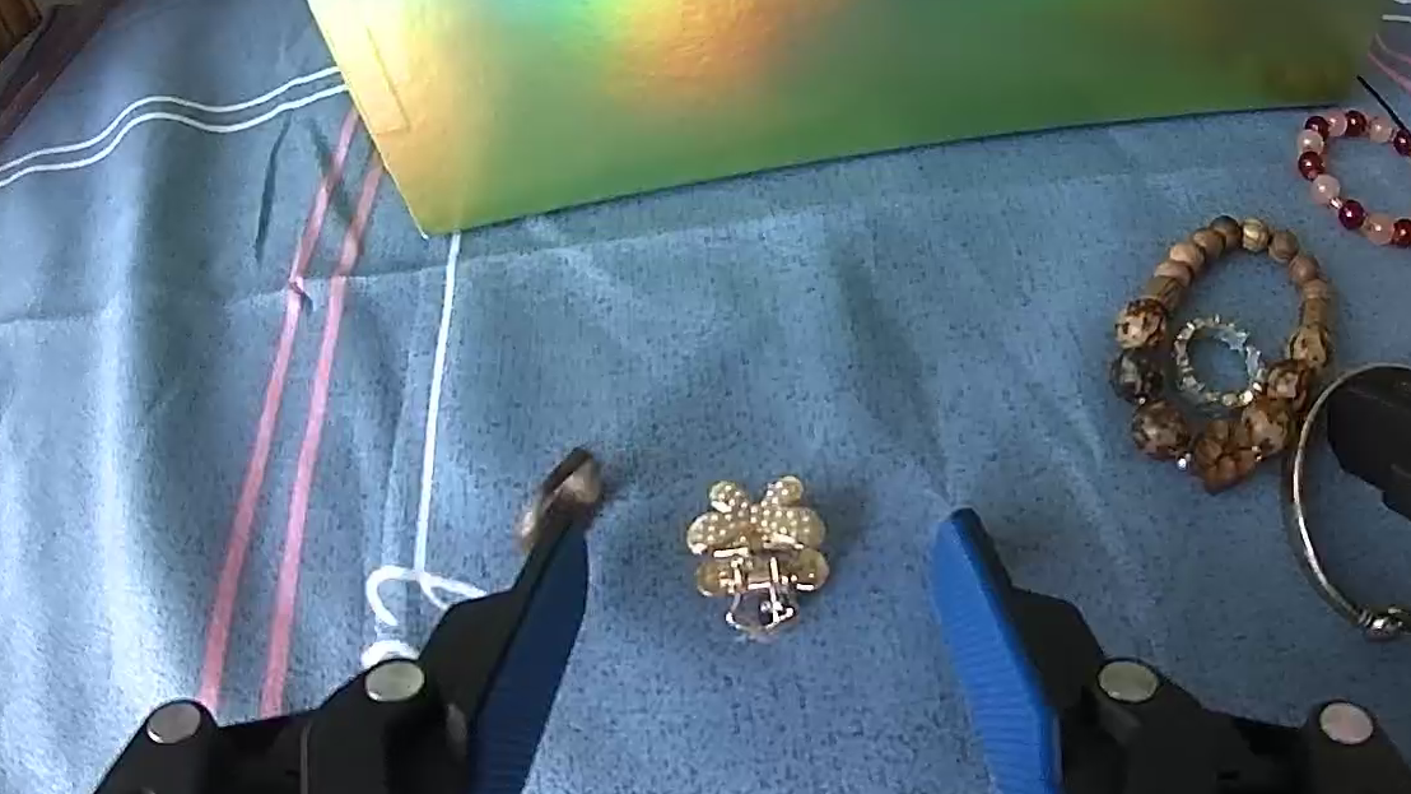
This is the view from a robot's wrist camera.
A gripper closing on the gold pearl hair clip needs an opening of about 22 mm.
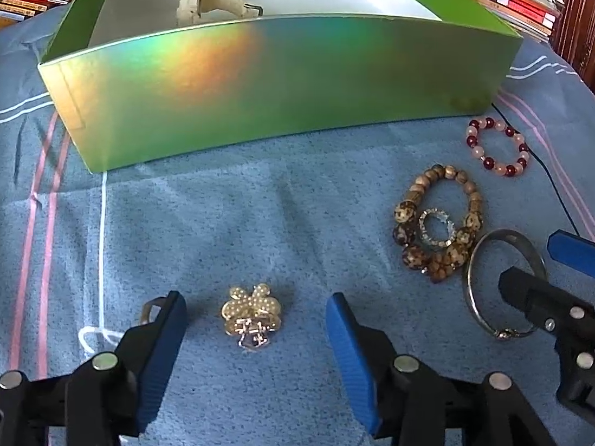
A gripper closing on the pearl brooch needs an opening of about 21 mm.
